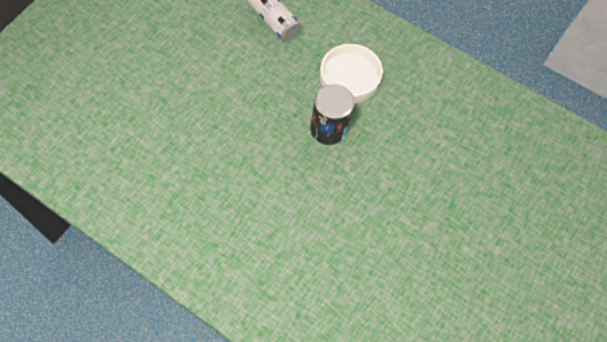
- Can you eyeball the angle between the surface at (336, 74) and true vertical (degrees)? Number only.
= 90
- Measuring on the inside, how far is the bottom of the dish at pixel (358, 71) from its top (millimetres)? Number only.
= 25
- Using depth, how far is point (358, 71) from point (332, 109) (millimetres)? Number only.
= 200
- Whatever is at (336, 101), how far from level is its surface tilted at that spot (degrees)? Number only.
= 0
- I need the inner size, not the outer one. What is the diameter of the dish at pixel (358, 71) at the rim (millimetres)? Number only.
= 119
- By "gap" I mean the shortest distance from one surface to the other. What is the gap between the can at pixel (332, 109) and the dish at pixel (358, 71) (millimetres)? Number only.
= 33
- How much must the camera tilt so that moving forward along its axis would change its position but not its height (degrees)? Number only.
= 64
